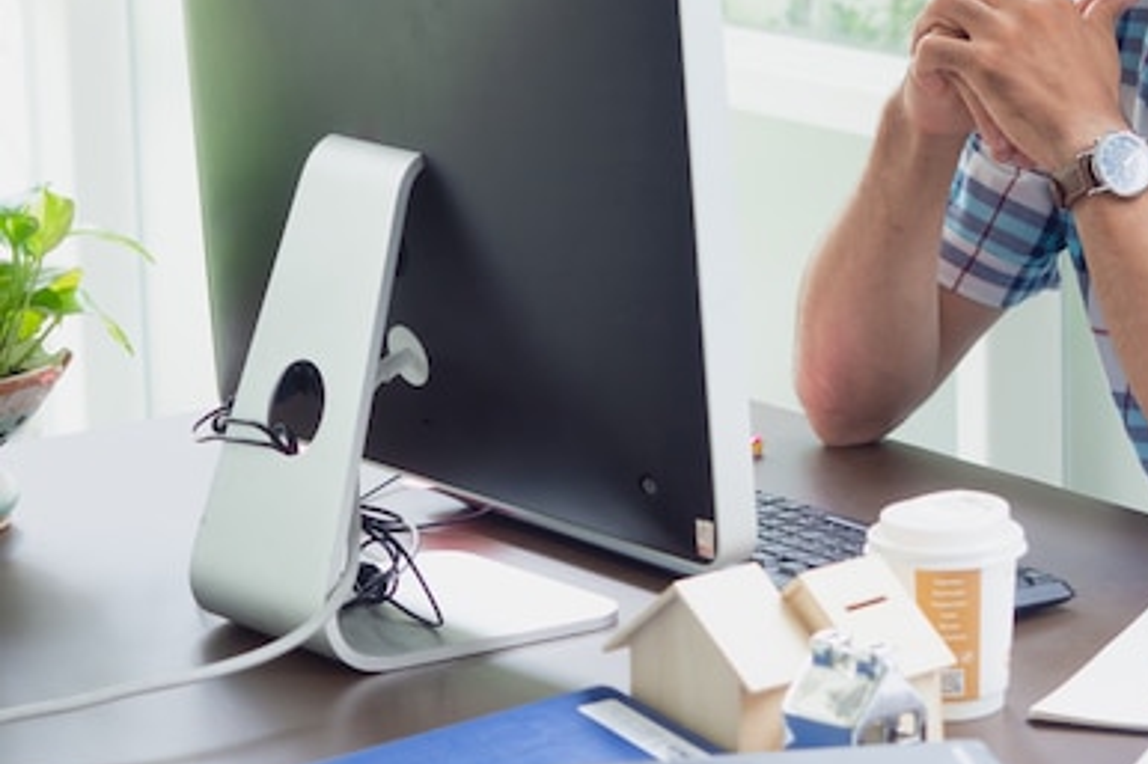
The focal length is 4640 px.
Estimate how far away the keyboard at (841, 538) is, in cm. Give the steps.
Edges: (757, 510), (1075, 597)
Actual size: about 19.5 cm
Size in pixels = sqrt((1075 - 757)^2 + (597 - 510)^2) = 330 px
Distance from the camera = focal length * actual size / size in pixels = 4640 * 19.5 / 330 = 274.2 cm
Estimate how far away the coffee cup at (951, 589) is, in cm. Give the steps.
Edges: (899, 501), (998, 711)
Actual size: about 12.5 cm
Size in pixels = sqrt((998 - 899)^2 + (711 - 501)^2) = 232 px
Distance from the camera = focal length * actual size / size in pixels = 4640 * 12.5 / 232 = 250.0 cm
